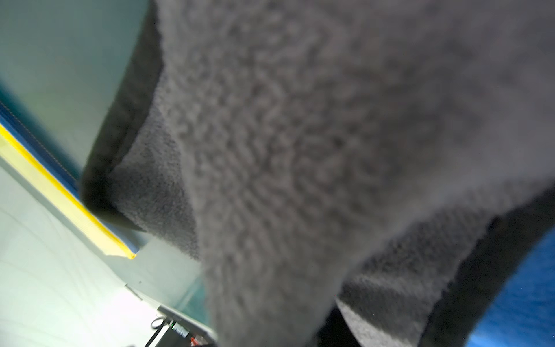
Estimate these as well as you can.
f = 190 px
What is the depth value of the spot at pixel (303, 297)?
7.1 centimeters.

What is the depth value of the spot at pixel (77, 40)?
8.5 centimeters.

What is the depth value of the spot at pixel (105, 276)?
59.2 centimeters.

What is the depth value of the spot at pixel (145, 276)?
35.1 centimeters.

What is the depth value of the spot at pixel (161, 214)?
8.4 centimeters.

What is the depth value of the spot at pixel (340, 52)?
6.3 centimeters.

